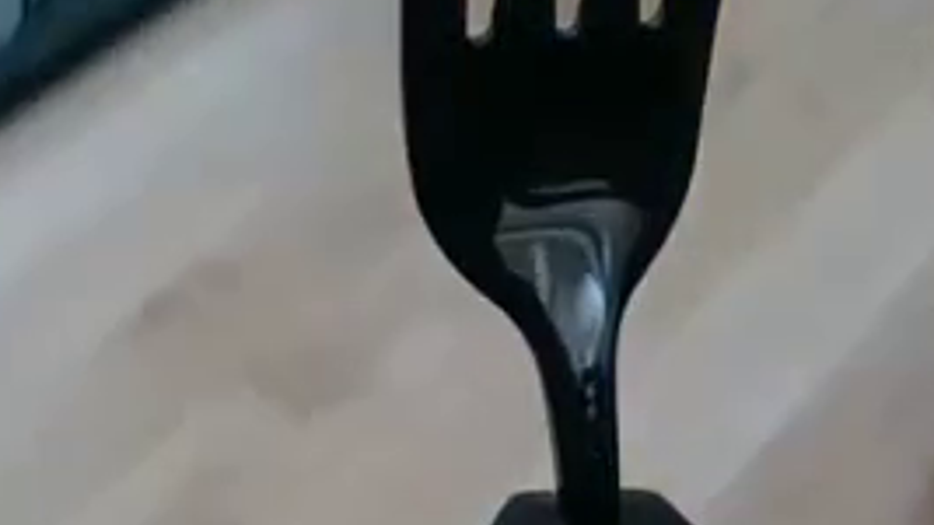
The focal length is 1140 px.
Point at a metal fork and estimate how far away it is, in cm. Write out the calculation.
Pixel: (554, 113)
Opposite edges: (403, 88), (694, 151)
Apparent span = sqrt((694 - 403)**2 + (151 - 88)**2) = 298 px
True span ~ 2.5 cm
Depth = focal length * true span / apparent span = 1140 * 2.5 / 298 = 9.6 cm
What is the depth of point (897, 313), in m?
0.350
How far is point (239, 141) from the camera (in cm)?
42.0
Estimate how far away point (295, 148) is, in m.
0.415
